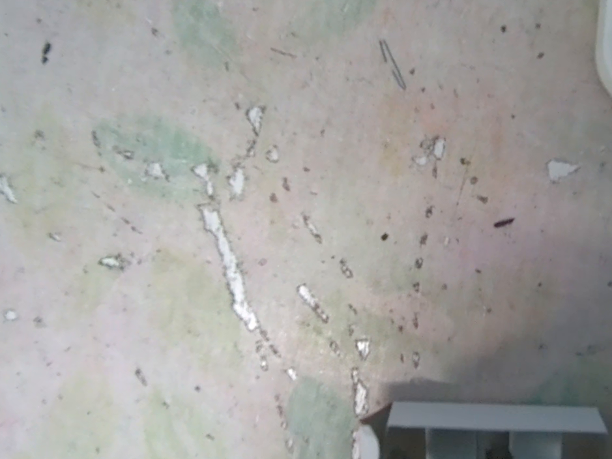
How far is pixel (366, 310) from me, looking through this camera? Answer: 11.4 cm.
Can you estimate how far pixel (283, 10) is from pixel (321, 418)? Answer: 9.8 cm.
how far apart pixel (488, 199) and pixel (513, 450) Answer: 5.3 cm.
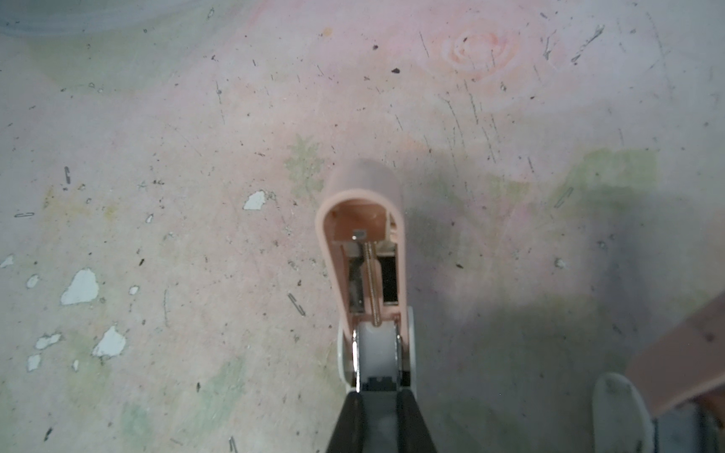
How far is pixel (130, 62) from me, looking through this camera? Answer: 19.9 cm.
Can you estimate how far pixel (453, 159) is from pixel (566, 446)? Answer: 11.9 cm.
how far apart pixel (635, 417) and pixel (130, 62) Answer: 30.6 cm.
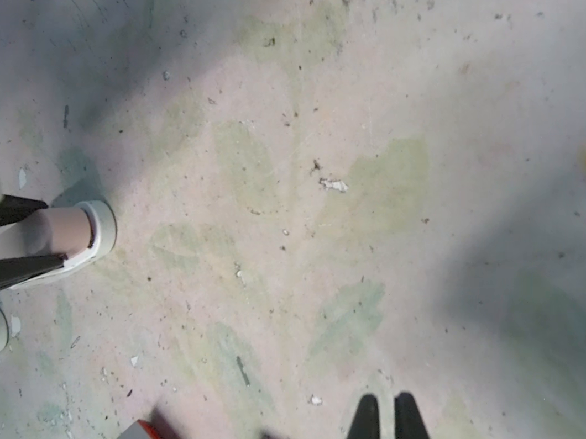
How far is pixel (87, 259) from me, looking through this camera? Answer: 22.6 cm.
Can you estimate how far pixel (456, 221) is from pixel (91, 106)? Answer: 20.0 cm.
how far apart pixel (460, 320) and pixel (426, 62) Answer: 7.7 cm.
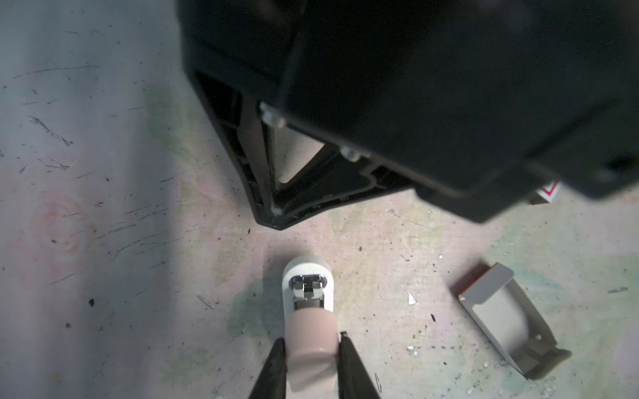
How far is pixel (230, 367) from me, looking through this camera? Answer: 14.4 cm.
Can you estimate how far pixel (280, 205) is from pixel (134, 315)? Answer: 12.3 cm.
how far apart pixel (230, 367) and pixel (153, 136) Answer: 14.3 cm.
